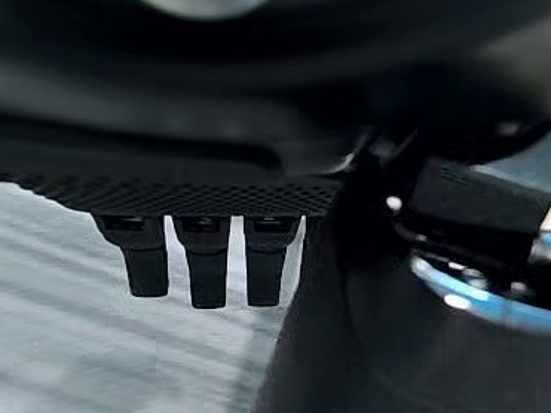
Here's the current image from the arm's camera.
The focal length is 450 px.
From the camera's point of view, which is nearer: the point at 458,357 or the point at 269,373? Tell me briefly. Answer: The point at 458,357, by the look of it.
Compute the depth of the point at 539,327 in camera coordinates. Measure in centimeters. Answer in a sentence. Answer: It's about 5.9 centimeters away.
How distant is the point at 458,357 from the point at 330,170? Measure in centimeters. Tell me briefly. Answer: Estimated: 3.3 centimeters.
